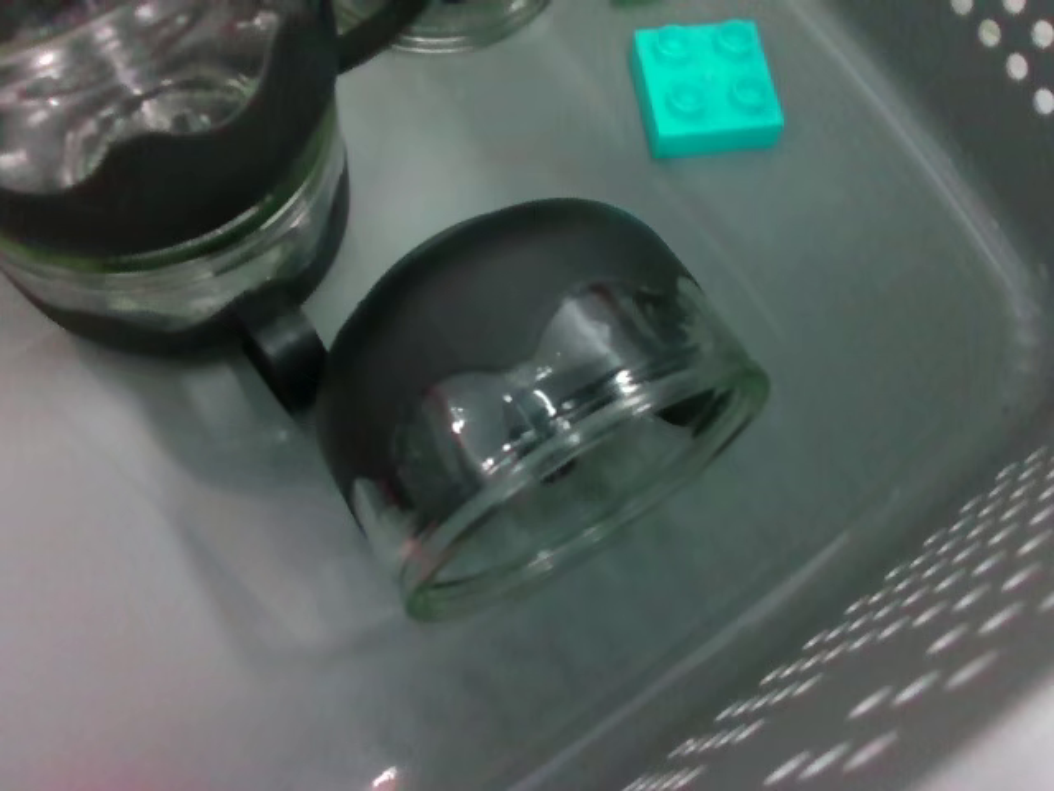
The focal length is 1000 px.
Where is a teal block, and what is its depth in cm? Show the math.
Pixel: (707, 86)
Edge pixels: (638, 95), (771, 80)
Apparent size = √((771 − 638)² + (95 − 80)²) = 134 px
True size ≈ 3.2 cm
Depth = focal length × true size / apparent size = 1000 × 3.2 / 134 = 23.9 cm
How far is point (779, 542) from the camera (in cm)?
21.2
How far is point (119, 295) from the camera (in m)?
0.176
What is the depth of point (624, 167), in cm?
24.2
